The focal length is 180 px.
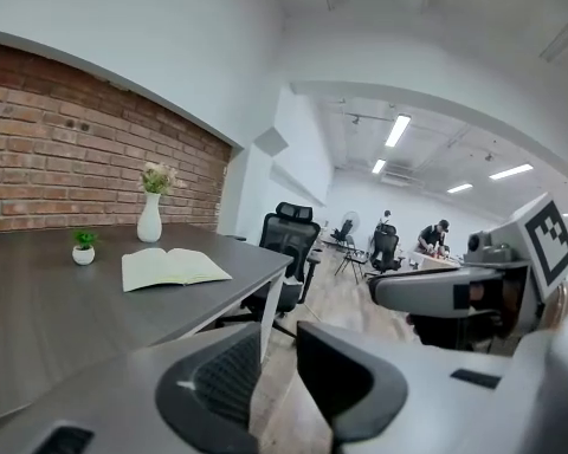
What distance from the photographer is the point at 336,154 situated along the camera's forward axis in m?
5.119

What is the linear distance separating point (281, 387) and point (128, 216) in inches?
50.36

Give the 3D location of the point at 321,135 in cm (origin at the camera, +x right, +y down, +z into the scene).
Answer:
(80.5, -198.5, 360.8)

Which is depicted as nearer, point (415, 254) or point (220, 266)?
point (220, 266)

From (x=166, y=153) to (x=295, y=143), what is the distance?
186.2 centimetres

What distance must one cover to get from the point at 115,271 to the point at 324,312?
185.6 centimetres

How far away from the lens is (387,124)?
119.71 inches

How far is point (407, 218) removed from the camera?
4.673 metres

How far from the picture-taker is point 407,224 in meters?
4.657

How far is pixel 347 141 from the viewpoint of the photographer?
4278 mm

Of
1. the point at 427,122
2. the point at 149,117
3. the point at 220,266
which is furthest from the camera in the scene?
the point at 427,122

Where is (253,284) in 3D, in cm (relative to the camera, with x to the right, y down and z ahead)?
(-9.2, 17.6, 52.4)

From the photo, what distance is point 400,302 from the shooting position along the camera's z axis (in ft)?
0.395

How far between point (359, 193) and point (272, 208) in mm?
3593

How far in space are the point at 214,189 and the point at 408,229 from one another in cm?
532.6

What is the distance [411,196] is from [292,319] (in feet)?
17.023

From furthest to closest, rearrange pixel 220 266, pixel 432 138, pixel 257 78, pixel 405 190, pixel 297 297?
pixel 405 190 → pixel 432 138 → pixel 257 78 → pixel 297 297 → pixel 220 266

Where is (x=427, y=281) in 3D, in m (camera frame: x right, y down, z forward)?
(0.108, 0.040, 0.109)

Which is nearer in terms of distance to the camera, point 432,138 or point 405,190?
point 432,138

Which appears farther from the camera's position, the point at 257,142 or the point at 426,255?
the point at 426,255

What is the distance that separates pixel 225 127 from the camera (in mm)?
1134

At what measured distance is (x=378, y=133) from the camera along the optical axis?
3481mm

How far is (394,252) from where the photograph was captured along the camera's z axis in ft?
9.480
